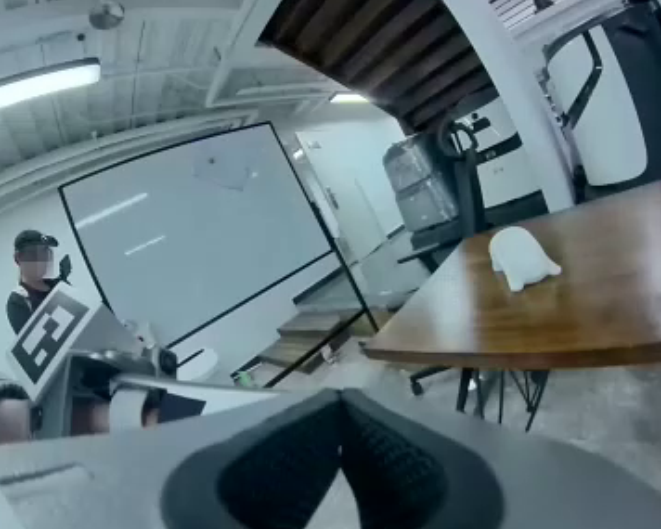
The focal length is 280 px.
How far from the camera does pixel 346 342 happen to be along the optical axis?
239.4 centimetres

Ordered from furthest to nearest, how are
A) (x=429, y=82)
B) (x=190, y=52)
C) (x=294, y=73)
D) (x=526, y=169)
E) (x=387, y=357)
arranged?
(x=294, y=73), (x=429, y=82), (x=190, y=52), (x=526, y=169), (x=387, y=357)

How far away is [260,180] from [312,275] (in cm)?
207.7

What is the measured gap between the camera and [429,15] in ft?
6.16

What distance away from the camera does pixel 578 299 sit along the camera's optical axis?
1.053 ft

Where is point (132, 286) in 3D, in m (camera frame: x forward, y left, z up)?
(1.129, 0.894, -0.106)

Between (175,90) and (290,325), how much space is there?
273.3 cm

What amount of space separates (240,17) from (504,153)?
7.239 feet

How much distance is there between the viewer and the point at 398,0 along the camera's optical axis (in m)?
1.72

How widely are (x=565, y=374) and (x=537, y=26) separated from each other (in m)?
6.83

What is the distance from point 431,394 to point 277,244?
1.16 m

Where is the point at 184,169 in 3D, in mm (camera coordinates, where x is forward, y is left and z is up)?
(1312, 752, 481)

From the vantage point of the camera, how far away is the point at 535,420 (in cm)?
83.2

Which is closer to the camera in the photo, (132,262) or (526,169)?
(132,262)

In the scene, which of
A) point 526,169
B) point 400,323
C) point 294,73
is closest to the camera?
point 400,323

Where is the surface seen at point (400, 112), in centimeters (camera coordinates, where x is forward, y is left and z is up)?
(297.9, -81.1, 179.1)

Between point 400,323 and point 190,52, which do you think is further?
point 190,52

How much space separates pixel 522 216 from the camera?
5.846ft

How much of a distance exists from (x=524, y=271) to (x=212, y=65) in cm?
306.4

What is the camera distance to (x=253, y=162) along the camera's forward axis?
1523mm

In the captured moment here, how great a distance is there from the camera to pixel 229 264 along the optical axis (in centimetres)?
138.9

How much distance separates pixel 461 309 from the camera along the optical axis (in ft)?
1.61
